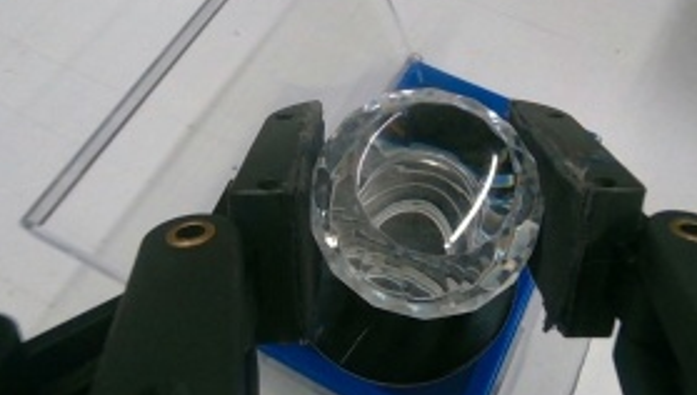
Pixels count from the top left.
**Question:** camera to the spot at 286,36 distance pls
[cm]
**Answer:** Approx. 25.9 cm

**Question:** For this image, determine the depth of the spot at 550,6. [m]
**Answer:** Approx. 0.255 m

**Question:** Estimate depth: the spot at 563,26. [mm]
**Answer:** Approx. 250 mm

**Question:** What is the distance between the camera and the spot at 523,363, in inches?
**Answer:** Approx. 7.6 in

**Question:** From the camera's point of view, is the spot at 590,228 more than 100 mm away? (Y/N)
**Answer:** N

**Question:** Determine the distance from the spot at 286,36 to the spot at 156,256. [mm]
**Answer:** Approx. 204 mm

